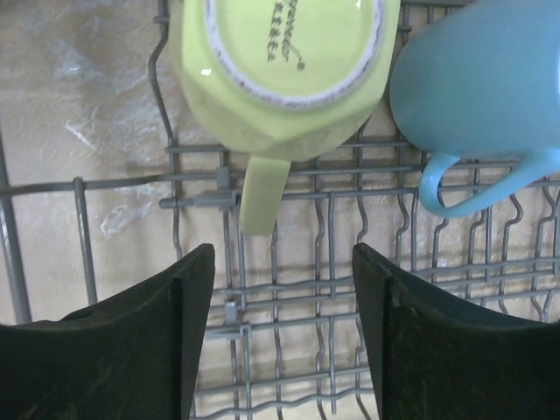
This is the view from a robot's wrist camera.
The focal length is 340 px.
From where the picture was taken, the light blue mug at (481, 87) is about fifteen centimetres away.
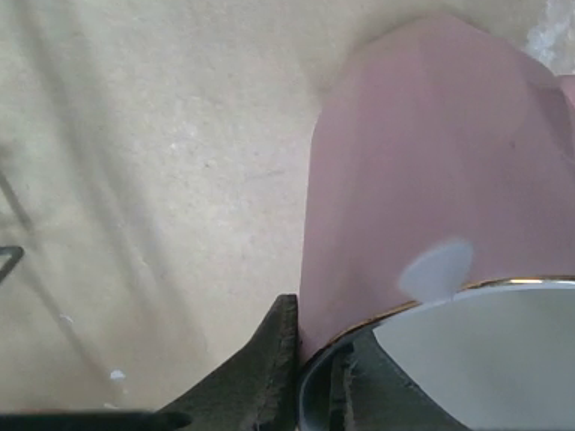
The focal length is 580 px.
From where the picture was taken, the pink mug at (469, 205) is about ten centimetres away.
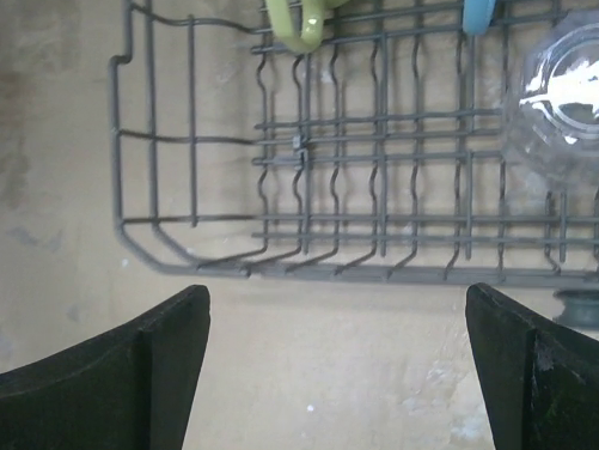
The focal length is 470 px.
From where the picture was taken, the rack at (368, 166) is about thirty-four centimetres away.
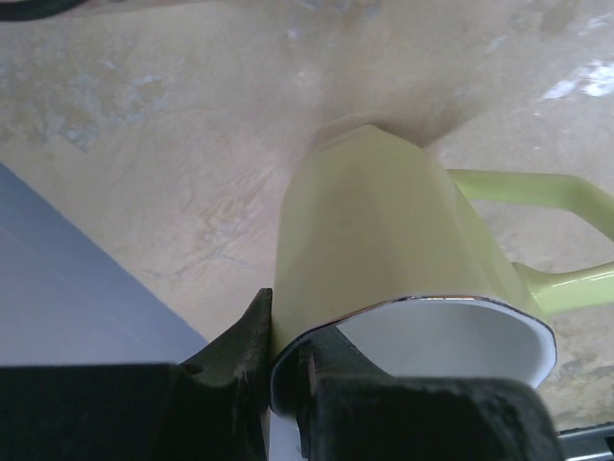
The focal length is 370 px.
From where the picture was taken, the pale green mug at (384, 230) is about ten centimetres away.
